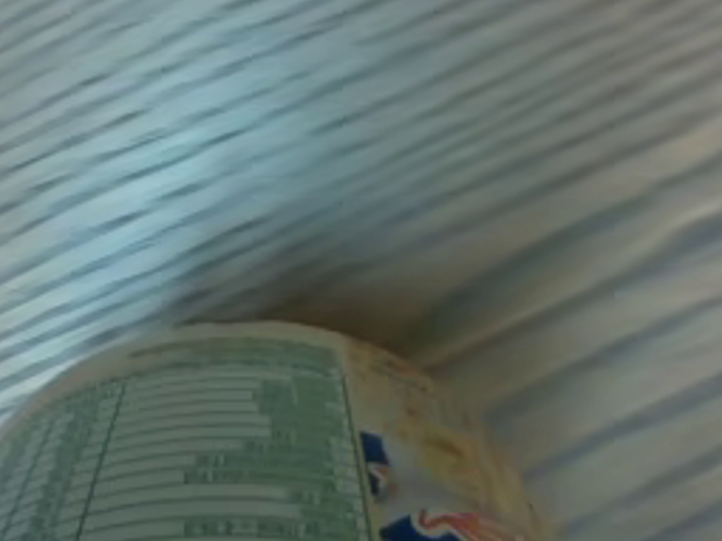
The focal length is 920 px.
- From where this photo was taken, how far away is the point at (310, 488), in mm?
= 75
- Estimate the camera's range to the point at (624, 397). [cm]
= 15.3
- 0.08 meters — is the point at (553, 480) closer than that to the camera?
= no
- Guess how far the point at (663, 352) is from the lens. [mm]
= 153
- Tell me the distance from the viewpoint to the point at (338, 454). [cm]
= 8.0
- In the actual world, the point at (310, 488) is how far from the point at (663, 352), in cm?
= 9.5
